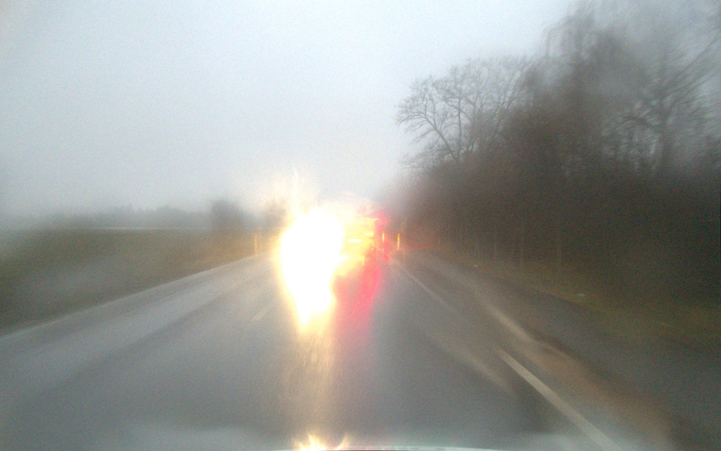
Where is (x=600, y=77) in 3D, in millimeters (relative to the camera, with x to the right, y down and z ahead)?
(7343, -4307, 19025)

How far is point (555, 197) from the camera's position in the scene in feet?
76.3

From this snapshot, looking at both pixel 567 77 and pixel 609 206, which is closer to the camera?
pixel 609 206

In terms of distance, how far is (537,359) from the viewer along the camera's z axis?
7529mm

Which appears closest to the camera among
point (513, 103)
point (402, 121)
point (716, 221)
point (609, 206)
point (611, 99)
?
point (716, 221)

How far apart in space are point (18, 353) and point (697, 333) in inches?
393

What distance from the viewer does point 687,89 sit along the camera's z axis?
17.8 m

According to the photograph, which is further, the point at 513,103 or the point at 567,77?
the point at 513,103

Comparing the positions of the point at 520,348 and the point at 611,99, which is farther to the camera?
the point at 611,99

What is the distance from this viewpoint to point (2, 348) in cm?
852

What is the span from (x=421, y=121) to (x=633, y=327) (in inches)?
1189

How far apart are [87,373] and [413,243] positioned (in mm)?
30860

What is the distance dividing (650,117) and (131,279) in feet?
53.3

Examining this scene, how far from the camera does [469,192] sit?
35.6 m

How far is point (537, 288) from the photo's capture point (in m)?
17.6

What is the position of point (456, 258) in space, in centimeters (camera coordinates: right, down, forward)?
(500, 192, 3350)

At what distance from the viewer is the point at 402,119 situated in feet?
130

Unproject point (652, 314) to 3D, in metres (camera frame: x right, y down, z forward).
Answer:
(5.61, 1.72, 11.88)

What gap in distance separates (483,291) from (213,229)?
36.2 metres

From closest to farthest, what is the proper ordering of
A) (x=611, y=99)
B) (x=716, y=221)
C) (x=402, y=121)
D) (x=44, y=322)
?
(x=44, y=322), (x=716, y=221), (x=611, y=99), (x=402, y=121)

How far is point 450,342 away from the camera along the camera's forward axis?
26.1 ft

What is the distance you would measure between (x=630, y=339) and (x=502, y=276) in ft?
37.7

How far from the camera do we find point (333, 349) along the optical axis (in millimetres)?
7430
